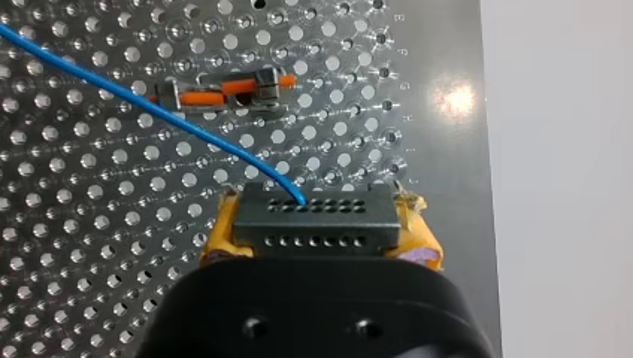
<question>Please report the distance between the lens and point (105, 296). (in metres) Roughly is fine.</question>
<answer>about 0.32 m</answer>
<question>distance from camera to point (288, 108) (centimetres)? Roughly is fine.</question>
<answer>about 31 cm</answer>
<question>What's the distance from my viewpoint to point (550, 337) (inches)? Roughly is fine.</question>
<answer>about 14 in</answer>
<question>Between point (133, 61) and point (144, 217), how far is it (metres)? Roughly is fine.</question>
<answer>about 0.10 m</answer>
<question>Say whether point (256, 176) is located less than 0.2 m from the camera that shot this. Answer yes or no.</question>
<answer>no</answer>
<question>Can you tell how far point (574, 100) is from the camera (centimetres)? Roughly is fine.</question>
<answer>about 33 cm</answer>
